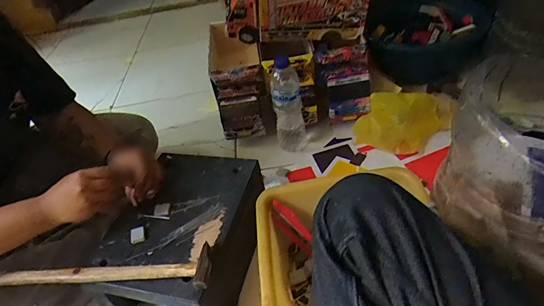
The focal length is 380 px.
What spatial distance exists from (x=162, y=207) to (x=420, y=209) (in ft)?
1.317

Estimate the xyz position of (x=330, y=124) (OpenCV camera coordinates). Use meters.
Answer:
(0.142, -0.069, 0.915)

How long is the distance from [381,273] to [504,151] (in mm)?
205

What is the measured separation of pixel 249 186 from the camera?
0.674 metres

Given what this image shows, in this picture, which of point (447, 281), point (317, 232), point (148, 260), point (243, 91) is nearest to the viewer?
point (447, 281)

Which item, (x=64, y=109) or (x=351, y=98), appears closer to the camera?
(x=64, y=109)

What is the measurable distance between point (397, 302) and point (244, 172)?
1.235ft

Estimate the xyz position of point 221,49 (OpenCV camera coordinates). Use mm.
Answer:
(-138, -281, 1022)

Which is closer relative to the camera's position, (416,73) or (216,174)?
(216,174)

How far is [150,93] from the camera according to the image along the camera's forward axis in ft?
3.929

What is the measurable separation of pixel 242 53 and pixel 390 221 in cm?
74.0

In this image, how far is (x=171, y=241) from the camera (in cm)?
57.4

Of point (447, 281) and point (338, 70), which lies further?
point (338, 70)

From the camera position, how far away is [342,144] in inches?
34.86

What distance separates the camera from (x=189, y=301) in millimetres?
503

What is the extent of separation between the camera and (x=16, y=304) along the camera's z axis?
0.563 meters

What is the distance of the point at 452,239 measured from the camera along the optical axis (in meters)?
0.383

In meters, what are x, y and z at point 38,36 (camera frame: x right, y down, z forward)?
(-0.971, -0.482, 1.562)

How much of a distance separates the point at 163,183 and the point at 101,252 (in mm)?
145

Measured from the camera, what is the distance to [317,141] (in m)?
0.916

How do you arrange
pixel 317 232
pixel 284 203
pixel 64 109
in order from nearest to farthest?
1. pixel 317 232
2. pixel 284 203
3. pixel 64 109

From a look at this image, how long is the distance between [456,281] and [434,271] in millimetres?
23

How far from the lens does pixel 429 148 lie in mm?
830
